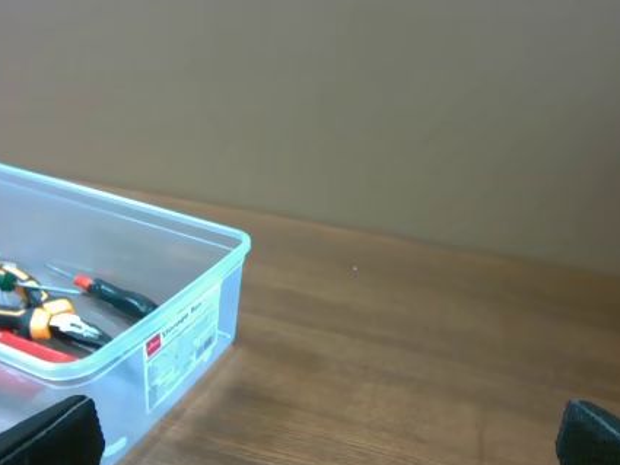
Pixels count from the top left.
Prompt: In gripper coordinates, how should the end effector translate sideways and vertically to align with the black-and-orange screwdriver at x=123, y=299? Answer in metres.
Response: left 0.183 / down 0.139

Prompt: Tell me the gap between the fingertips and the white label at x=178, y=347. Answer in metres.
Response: 0.239

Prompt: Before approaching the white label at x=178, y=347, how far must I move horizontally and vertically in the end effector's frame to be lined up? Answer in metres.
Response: left 0.101 / down 0.116

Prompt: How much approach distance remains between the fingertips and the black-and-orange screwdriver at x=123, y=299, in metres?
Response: 0.282

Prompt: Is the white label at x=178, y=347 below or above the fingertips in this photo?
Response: above

